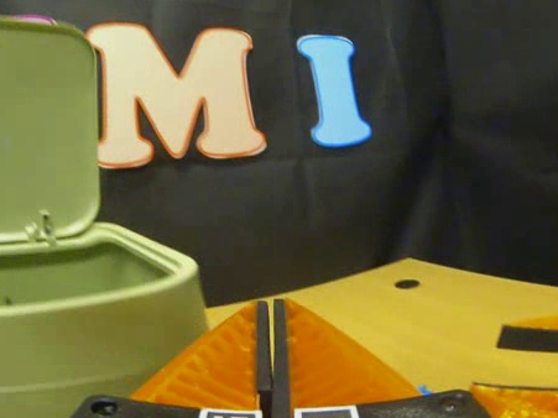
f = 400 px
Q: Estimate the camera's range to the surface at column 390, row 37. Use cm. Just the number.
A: 93.0
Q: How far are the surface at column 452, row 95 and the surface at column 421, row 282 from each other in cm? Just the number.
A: 60.1
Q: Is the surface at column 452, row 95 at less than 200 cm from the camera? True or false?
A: true
